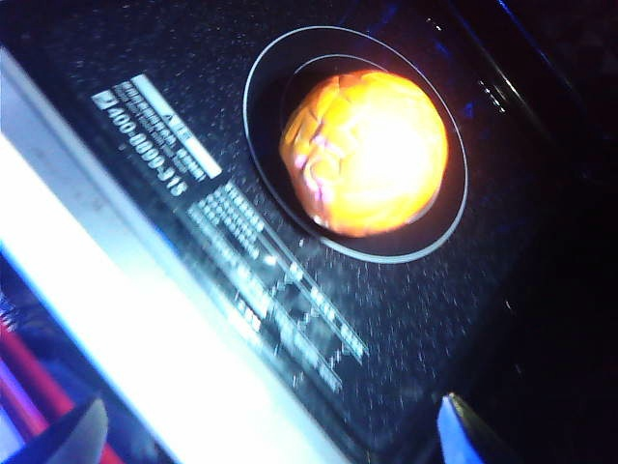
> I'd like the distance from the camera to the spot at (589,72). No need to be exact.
The spot at (589,72) sits about 0.33 metres away.
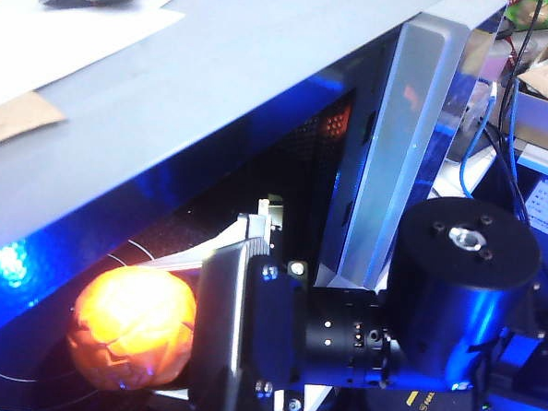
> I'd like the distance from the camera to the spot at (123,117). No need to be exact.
The spot at (123,117) sits about 0.14 metres away.
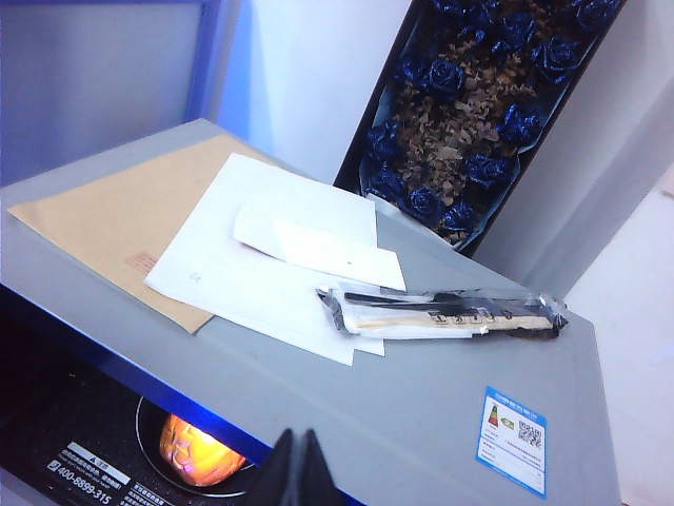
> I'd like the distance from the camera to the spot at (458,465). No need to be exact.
The spot at (458,465) sits about 0.27 metres away.
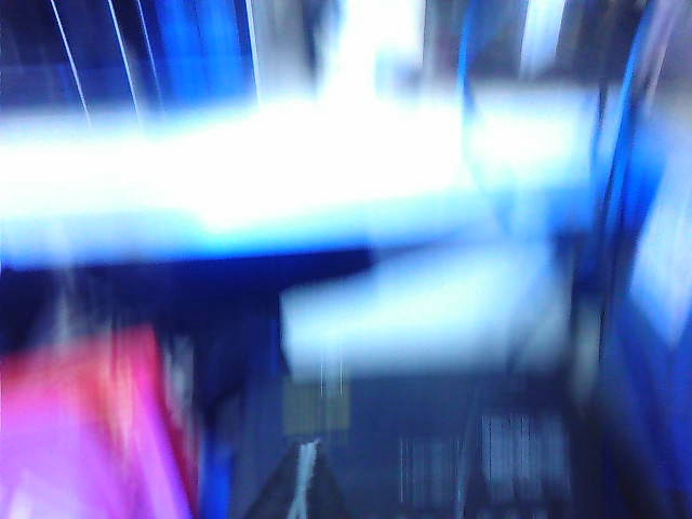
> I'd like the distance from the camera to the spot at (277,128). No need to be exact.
The spot at (277,128) sits about 0.42 metres away.
